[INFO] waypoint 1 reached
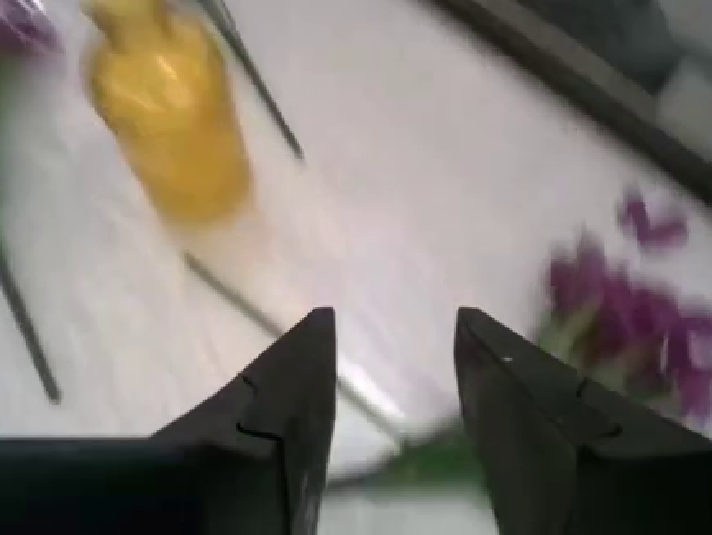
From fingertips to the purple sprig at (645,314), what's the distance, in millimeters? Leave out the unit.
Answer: 213
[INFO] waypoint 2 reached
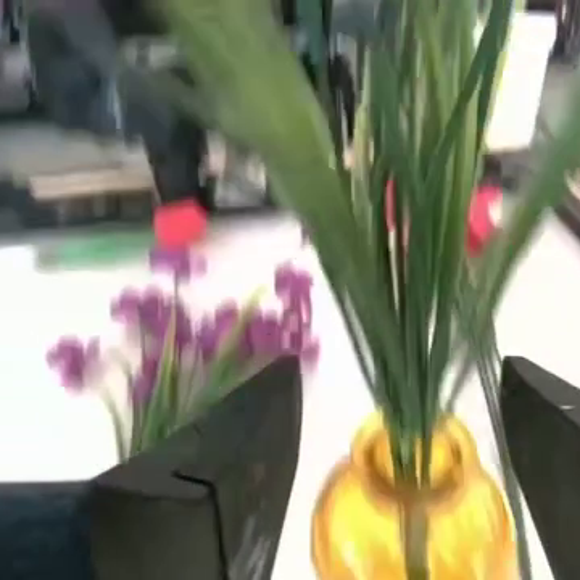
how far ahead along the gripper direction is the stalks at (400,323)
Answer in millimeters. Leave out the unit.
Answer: 8
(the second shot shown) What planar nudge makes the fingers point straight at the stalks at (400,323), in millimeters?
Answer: left 0, up 10
